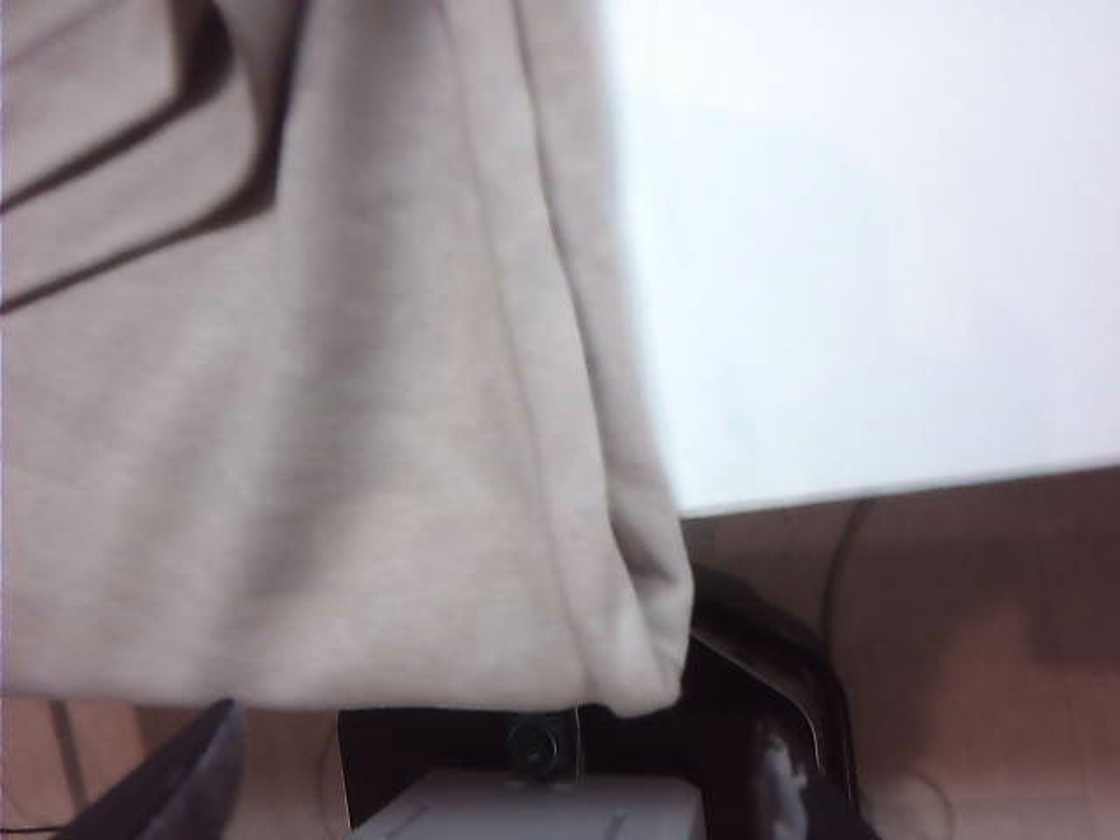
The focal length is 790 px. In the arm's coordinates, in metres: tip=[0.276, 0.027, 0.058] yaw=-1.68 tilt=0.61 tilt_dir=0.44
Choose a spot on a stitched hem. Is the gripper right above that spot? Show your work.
Stitched hem: at (557, 440)
Spot straight below the gripper: (553, 675)
Error right in the image: about -0.005 m
Error up in the image: about 0.033 m
Image right, in the arm's axes = (cos(yaw), sin(yaw)) = (cos(-1.68), sin(-1.68)) = (-0.109, -0.994)
Image up, in the arm's axes = (-sin(yaw), cos(yaw)) = (0.994, -0.109)
Move = error right * image right + error up * image up = -0.005 * (-0.109, -0.994) + 0.033 * (0.994, -0.109) = (0.033, 0.001) m
New position = tip + move = (0.276, 0.027) + (0.033, 0.001) = (0.309, 0.028) m
Length of the move = sqrt(0.033^2 + 0.001^2) = 0.033 m
Lined up (within 0.02 m)? 0.033 >= 0.02, so no
